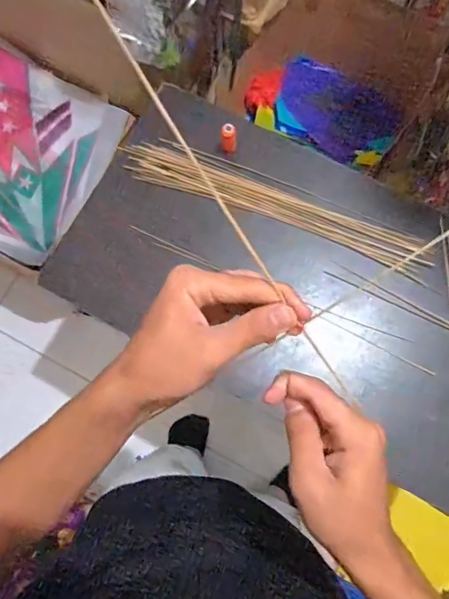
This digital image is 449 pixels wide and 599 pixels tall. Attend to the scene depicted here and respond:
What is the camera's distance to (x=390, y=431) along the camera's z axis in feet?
2.282

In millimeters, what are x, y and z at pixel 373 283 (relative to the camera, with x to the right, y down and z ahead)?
(225, -24, 723)

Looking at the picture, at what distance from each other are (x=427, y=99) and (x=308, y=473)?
1292mm

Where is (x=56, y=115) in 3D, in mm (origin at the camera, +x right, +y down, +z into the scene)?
(-381, -417, 1074)

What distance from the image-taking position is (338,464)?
333mm

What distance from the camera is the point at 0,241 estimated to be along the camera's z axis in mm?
1034

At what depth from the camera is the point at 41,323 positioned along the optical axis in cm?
152.5

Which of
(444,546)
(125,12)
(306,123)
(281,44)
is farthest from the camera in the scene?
(306,123)

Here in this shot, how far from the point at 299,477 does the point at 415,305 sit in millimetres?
455

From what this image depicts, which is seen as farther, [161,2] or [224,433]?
[224,433]

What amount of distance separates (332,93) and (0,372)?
1354 mm

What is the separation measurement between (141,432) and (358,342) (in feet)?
2.617

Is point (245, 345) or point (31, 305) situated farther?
point (31, 305)

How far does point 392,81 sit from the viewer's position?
1498 mm

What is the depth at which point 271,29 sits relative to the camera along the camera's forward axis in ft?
4.424

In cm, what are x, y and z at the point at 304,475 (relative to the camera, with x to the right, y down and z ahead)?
(5.6, 12.3, 33.9)

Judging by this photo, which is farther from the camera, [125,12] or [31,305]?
[31,305]

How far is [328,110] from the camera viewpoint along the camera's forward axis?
152.5 centimetres

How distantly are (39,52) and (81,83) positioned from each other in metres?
0.111

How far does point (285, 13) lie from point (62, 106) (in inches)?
27.44

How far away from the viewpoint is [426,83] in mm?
1328

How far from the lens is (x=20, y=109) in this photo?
106.8cm

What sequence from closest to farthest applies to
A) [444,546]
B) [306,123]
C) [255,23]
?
[444,546]
[255,23]
[306,123]
